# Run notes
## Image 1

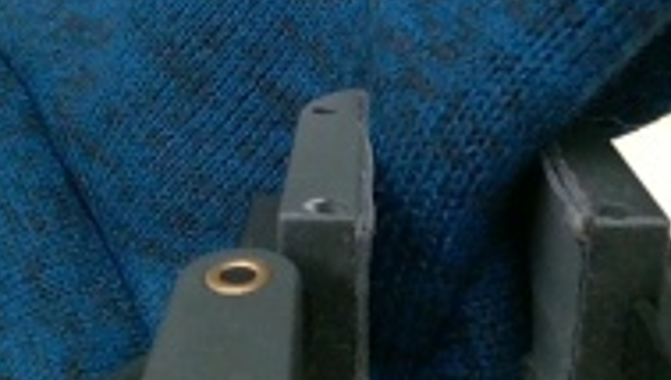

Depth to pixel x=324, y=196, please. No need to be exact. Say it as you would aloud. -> Seven centimetres
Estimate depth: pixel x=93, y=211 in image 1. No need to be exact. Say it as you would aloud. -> Fourteen centimetres
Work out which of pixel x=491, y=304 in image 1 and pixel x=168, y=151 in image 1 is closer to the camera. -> Pixel x=491, y=304 in image 1
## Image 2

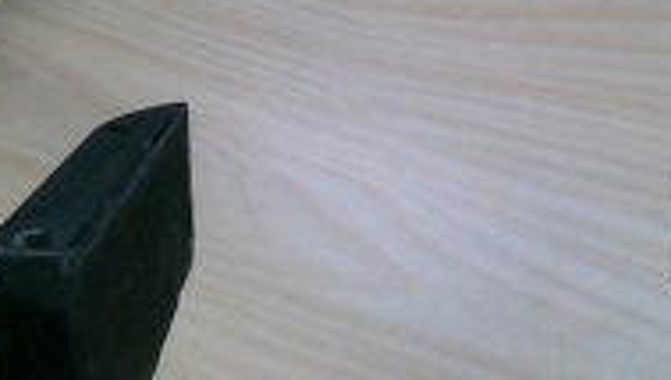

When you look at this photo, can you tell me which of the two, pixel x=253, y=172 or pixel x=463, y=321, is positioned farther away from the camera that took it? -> Pixel x=253, y=172
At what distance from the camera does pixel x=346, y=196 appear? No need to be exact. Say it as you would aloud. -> Twenty-seven centimetres
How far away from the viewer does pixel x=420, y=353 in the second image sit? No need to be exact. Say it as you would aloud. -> Twenty-four centimetres
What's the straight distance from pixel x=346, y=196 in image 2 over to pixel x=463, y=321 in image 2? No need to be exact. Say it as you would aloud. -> Six centimetres
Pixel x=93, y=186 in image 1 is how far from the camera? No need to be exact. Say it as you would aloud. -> Fourteen centimetres
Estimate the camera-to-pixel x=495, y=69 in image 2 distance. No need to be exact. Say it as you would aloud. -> Twenty-eight centimetres
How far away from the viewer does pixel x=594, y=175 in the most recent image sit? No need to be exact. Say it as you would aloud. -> Twenty-five centimetres
